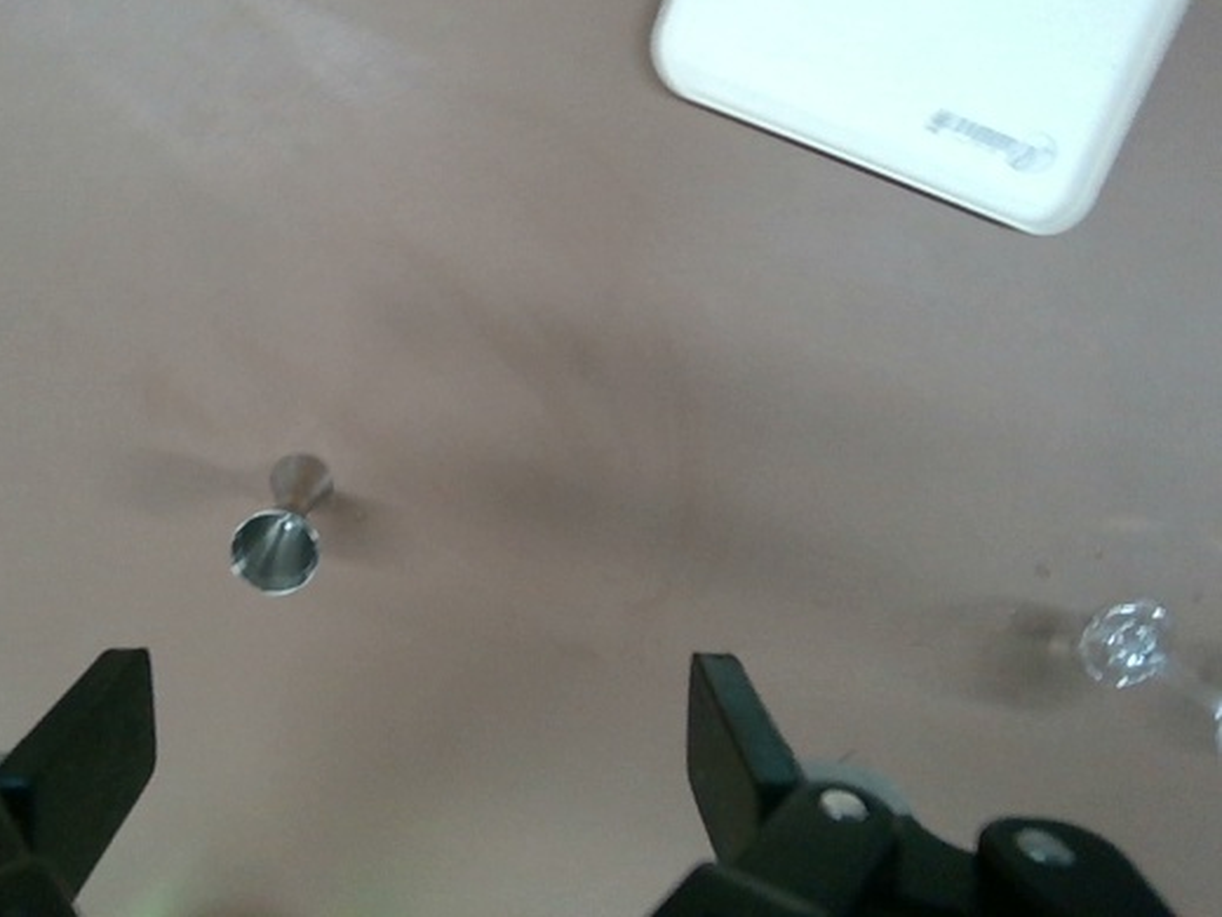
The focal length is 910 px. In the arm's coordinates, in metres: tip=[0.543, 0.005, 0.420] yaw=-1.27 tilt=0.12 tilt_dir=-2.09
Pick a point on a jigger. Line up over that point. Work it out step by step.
Jigger: pixel (273, 551)
Going straight down, the gripper lands at: (407, 346)
Offset right in the image ~ -0.076 m
Offset up in the image ~ -0.094 m
Image right, in the arm's axes = (cos(yaw), sin(yaw)) = (cos(-1.27), sin(-1.27)) = (0.296, -0.955)
Image up, in the arm's axes = (-sin(yaw), cos(yaw)) = (0.955, 0.296)
Move = offset right * image right + offset up * image up = -0.076 * (0.296, -0.955) + (-0.094) * (0.955, 0.296) = (-0.112, 0.045) m
Target = tip + move = (0.543, 0.005) + (-0.112, 0.045) = (0.431, 0.050) m
Distance to move = sqrt((-0.112)**2 + 0.045**2) = 0.121 m
Lined up before moving (within 0.02 m)? 0.121 >= 0.02, so no
